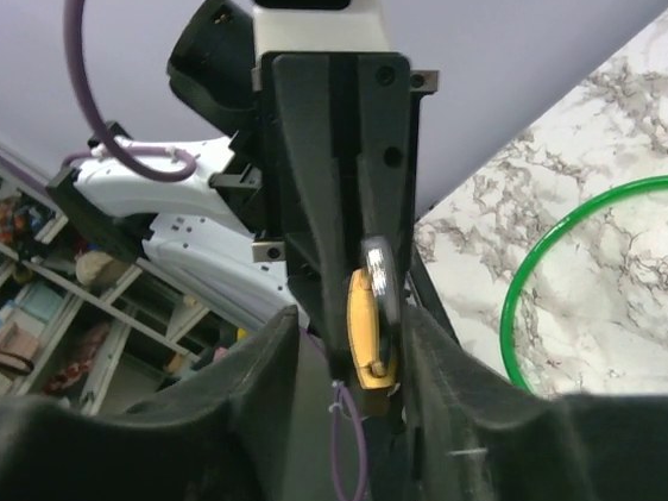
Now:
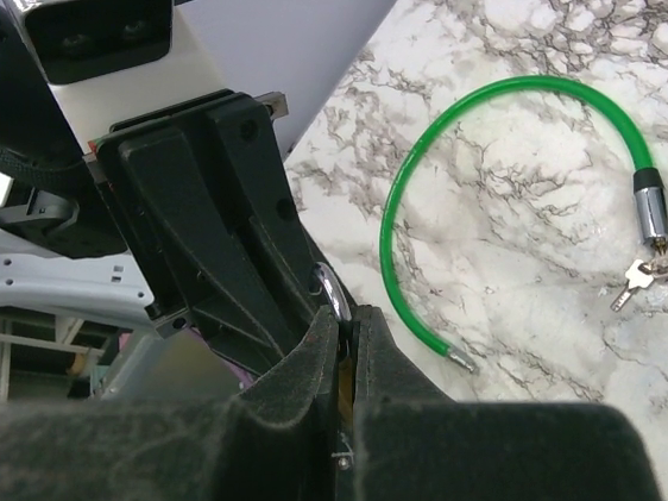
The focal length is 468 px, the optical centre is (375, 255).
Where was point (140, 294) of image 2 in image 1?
[280, 288]
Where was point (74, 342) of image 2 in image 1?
[179, 342]
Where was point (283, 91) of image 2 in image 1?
[440, 153]
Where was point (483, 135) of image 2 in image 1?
[635, 223]
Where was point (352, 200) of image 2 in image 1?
[483, 261]
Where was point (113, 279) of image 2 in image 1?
[262, 268]
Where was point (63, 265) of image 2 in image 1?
[230, 244]
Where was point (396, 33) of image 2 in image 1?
[560, 121]
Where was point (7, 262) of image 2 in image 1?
[189, 229]
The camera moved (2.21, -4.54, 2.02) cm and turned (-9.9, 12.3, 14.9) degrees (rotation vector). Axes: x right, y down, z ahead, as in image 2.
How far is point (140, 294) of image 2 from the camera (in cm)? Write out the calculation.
In image 1: (280, 288)
Lens distortion: small
Corrected for the turn = (280, 288) rotated by (9.9, -12.3, -14.9) degrees = (172, 246)
Disparity in y = 246 - 294 = -48 px
Pixels from centre = 246 - 255 = -9 px
Depth = (focal length * move down - pixels from centre * move ahead) / disparity = (468 * (-4.54) - (-9) * 2.02) / (-48) = (-2124.72 - (-18.18)) / (-48) = -2106.54 / (-48) = 43.9 cm
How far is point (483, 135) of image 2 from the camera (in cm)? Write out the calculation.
In image 1: (635, 223)
Lens distortion: small
Corrected for the turn = (635, 223) rotated by (9.9, -12.3, -14.9) degrees = (498, 96)
Disparity in y = 96 - 135 = -39 px
Pixels from centre = 96 - 255 = -159 px
Depth = (focal length * move down - pixels from centre * move ahead) / disparity = (468 * (-4.54) - (-159) * 2.02) / (-39) = (-2124.72 - (-321.18)) / (-39) = -1803.54 / (-39) = 46.2 cm
